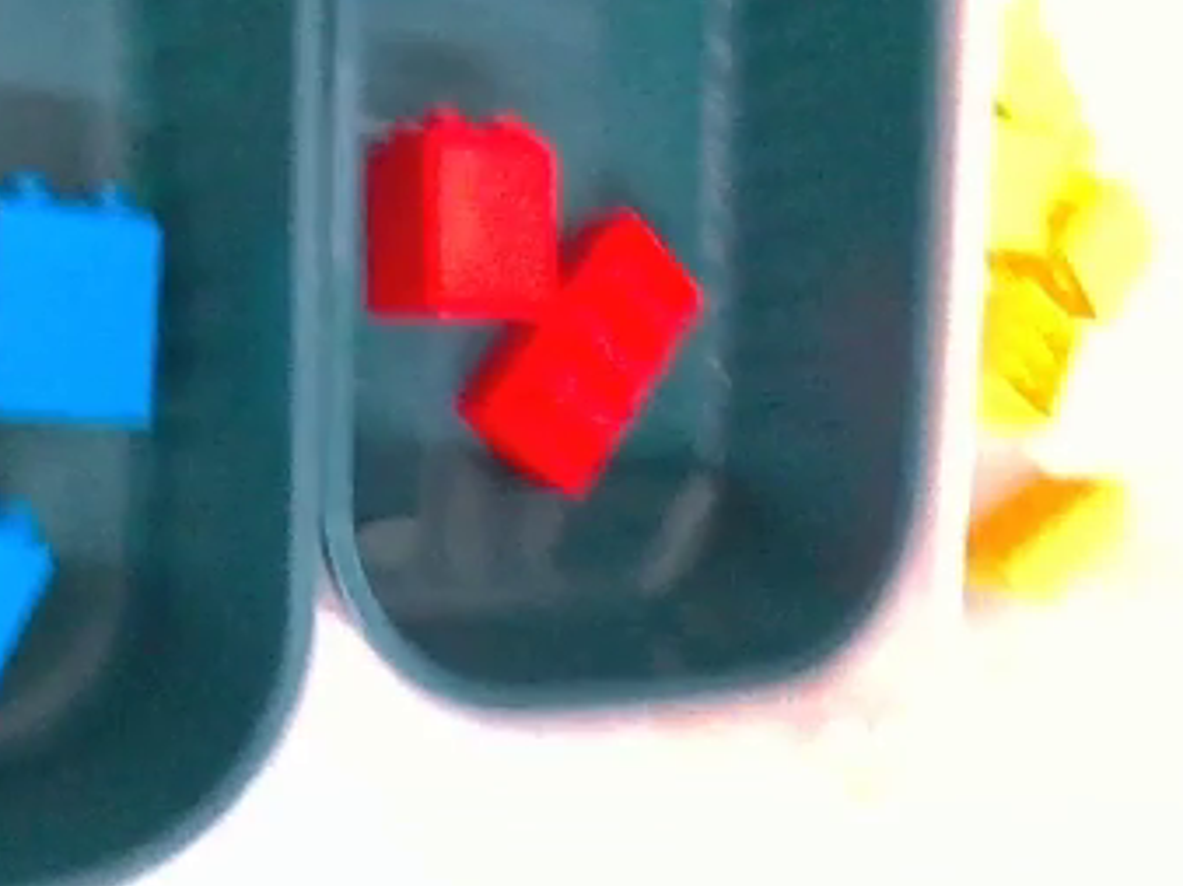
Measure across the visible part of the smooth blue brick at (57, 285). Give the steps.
Physical size ≈ 4.1 cm
Edges: (50, 420), (63, 200)
Apparent size = √((63 − 50)² + (420 − 200)²) = 220 px
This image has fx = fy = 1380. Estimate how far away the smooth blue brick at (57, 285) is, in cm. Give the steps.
Depth = focal length × physical size / apparent size = 1380 × 4.1 / 220 = 25.7 cm
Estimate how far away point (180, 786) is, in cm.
25.2
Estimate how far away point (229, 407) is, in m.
0.266
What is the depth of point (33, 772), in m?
0.271
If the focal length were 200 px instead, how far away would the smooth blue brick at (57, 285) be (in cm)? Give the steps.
Depth = focal length × physical size / apparent size = 200 × 4.1 / 220 = 3.7 cm
